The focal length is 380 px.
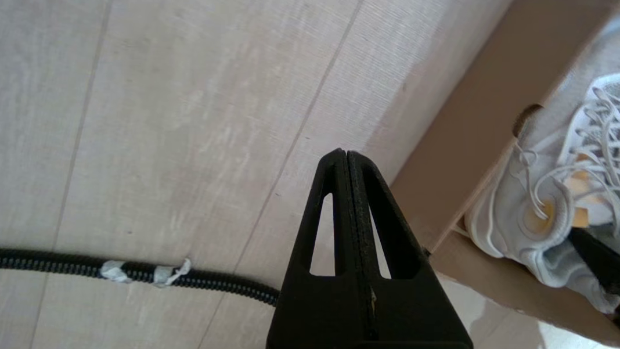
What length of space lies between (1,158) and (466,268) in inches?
18.88

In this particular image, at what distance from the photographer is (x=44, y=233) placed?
0.425 m

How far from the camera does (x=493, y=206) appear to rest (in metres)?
0.402

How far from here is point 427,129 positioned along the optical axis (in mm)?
414

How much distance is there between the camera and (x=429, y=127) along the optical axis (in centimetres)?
41.0

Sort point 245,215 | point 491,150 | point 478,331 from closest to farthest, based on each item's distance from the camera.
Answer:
1. point 491,150
2. point 245,215
3. point 478,331

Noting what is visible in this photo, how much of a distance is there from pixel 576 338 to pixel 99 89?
0.747 m

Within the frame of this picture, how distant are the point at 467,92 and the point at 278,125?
0.631 ft

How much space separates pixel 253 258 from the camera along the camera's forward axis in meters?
0.466

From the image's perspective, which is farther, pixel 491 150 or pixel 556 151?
pixel 556 151

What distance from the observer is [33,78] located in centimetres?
35.8

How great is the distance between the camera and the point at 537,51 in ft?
0.996

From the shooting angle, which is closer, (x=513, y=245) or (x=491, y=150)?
(x=491, y=150)

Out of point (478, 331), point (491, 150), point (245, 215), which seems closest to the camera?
point (491, 150)

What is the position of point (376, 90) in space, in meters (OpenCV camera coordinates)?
(0.068, -0.087, 0.393)

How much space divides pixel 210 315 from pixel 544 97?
0.445 m

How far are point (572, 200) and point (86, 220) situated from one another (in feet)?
1.639

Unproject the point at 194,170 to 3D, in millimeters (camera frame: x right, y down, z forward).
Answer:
(-126, -5, 411)

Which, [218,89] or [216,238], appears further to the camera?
[216,238]

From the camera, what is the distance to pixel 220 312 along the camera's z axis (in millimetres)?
495

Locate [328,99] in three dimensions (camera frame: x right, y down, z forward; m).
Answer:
(0.018, -0.078, 0.393)

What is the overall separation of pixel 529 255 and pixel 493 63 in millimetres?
192

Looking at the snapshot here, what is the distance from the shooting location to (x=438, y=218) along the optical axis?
0.334m
